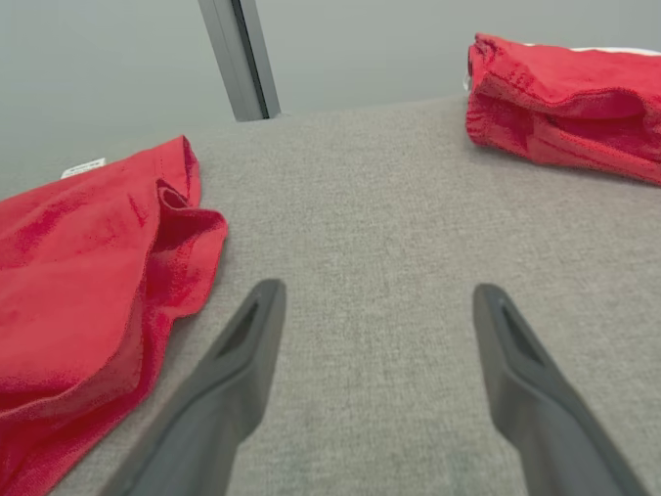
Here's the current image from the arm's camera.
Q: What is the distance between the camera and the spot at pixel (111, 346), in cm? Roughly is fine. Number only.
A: 16
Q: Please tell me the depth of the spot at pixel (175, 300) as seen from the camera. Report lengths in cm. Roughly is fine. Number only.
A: 19
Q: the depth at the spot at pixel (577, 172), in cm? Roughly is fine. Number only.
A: 23
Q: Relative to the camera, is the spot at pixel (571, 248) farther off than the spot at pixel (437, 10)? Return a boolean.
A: False
